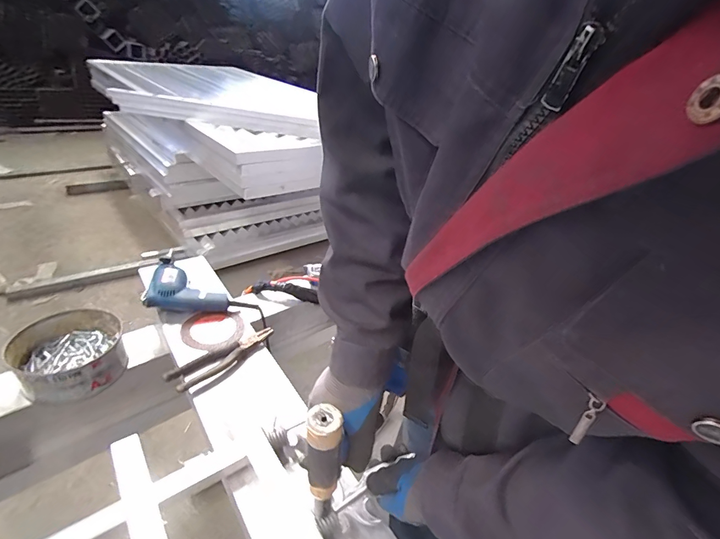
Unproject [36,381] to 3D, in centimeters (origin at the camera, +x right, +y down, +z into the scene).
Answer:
(-51.5, 17.9, 60.3)

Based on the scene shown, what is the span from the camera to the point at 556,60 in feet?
0.528

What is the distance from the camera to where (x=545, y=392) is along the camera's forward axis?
0.227 m

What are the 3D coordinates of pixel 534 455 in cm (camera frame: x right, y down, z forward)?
(16.8, 17.9, 36.5)

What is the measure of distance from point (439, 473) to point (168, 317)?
0.609 meters

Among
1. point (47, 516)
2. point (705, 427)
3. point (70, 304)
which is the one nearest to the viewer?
point (705, 427)

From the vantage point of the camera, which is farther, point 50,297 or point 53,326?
point 50,297

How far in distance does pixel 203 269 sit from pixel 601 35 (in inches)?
38.02

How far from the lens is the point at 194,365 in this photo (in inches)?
25.87

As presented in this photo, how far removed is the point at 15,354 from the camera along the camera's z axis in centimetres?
65.2

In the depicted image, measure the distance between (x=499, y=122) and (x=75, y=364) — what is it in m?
0.795

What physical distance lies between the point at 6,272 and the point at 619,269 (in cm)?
271.5

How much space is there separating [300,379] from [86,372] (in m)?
0.907

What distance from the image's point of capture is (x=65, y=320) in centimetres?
72.2

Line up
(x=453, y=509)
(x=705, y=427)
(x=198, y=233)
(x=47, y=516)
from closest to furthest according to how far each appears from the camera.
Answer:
(x=705, y=427) < (x=453, y=509) < (x=47, y=516) < (x=198, y=233)

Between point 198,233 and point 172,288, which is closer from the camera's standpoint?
point 172,288

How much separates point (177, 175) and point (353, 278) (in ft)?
6.298

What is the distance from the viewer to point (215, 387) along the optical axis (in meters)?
0.647

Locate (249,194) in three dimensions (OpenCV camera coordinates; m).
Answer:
(-0.449, -0.304, 1.541)

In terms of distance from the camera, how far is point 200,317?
0.771 m

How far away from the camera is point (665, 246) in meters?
0.150

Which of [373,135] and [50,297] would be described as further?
[50,297]

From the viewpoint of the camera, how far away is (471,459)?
0.408m
